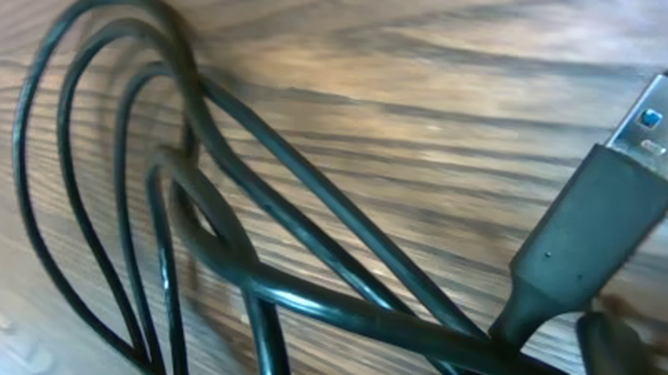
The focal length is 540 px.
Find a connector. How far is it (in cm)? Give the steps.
Location: (622, 192)
Endpoints: (567, 184), (640, 241)
Size in pixels = sqrt((640 - 567)^2 + (241 - 184)^2) = 93 px
Physical size: about 1.6 cm
Distance = focal length * physical size / size in pixels = 540 * 1.6 / 93 = 9.3 cm
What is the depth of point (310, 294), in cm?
8.2
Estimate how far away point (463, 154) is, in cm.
11.1
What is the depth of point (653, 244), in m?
0.092
